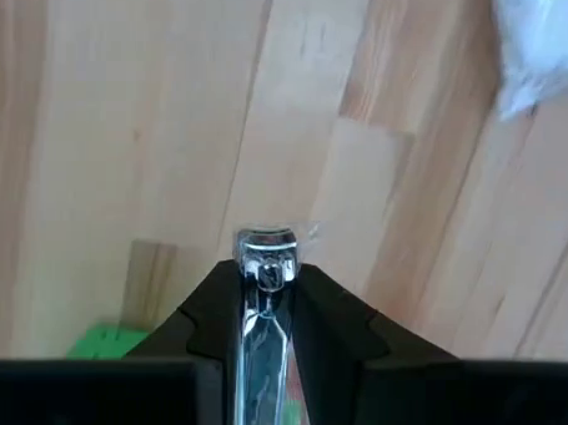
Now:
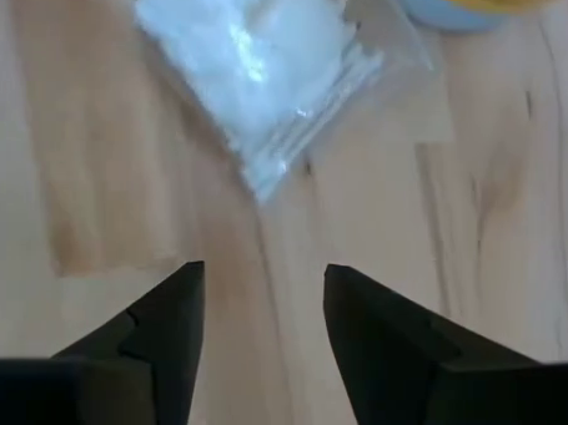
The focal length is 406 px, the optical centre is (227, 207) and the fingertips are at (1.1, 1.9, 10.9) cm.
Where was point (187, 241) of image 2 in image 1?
[429, 125]
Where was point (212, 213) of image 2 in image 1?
[457, 109]
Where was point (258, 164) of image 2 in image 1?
[520, 91]
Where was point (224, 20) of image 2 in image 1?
out of view
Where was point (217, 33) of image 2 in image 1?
out of view
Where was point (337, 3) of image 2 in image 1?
out of view
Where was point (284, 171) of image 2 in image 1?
[530, 105]
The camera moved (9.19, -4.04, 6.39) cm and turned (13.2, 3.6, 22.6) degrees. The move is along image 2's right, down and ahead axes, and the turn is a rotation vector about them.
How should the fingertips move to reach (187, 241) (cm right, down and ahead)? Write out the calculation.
Match in image 1: (429, 125)
Lens distortion: small
With the camera's turn undone = (429, 125) rotated by (-13.2, -3.6, -22.6) degrees = (366, 157)
Parallax in x = 366 − 187 = 179 px
Pixels from centre = 366 − 227 = 139 px
Depth = (focal length × move right − pixels from centre × move ahead) ÷ parallax = (406 × 9.19 − 139 × 6.39) ÷ 179 = (3731.14 − 888.21) ÷ 179 = 2842.93 ÷ 179 = 15.9 cm
Right of the camera = (x − centre x) × depth ÷ focal length = (187 − 227) × 15.9 ÷ 406 = -1.6 cm
Down from the camera = (y − centre y) × depth ÷ focal length = (241 − 207) × 15.9 ÷ 406 = 1.3 cm
Offset = (right, down, depth) − fingertips = (-1.6, 1.3, 15.9) − (1.1, 1.9, 10.9) = (-2.7, -0.6, 5.0) cm
Is that point where the fingertips would close? no
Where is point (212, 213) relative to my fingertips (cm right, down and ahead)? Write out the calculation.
Match in image 1: (457, 109)
Lens distortion: small
With the camera's turn undone = (457, 109) rotated by (-13.2, -3.6, -22.6) degrees = (382, 134)
Parallax in x = 382 − 212 = 170 px
Pixels from centre = 382 − 227 = 155 px
Depth = (focal length × move right − pixels from centre × move ahead) ÷ parallax = (406 × 9.19 − 155 × 6.39) ÷ 170 = (3731.14 − 990.45) ÷ 170 = 2740.69 ÷ 170 = 16.1 cm
Right of the camera = (x − centre x) × depth ÷ focal length = (212 − 227) × 16.1 ÷ 406 = -0.6 cm
Down from the camera = (y − centre y) × depth ÷ focal length = (213 − 207) × 16.1 ÷ 406 = 0.2 cm
Offset = (right, down, depth) − fingertips = (-0.6, 0.2, 16.1) − (1.1, 1.9, 10.9) = (-1.7, -1.7, 5.2) cm
Is that point where the fingertips would close? no
